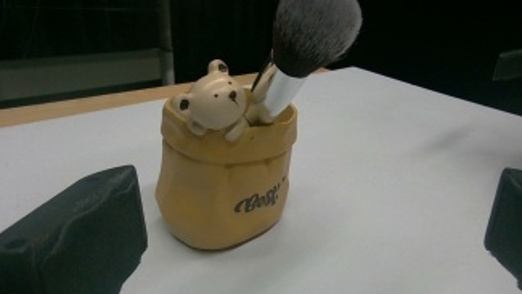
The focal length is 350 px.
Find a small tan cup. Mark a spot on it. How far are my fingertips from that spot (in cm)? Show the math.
Where the fingertips would meet: pixel (306, 177), depth ≈ 10.8 cm
Small tan cup: pixel (224, 179), depth ≈ 18.6 cm
Forward = object depth - fingertip depth = 18.6 - 10.8 = 7.8 cm
Right of the fingertips ≈ -4.0 cm
Down from the fingertips ≈ -0.3 cm
Total distance = √(forward² + right² + down²) = √(7.8² + (-4.0)² + (-0.3)²) = 8.8 cm
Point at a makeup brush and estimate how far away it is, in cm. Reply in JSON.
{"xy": [317, 24], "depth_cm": 12.2}
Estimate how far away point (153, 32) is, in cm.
190.4
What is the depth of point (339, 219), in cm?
25.7
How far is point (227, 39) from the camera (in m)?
2.387
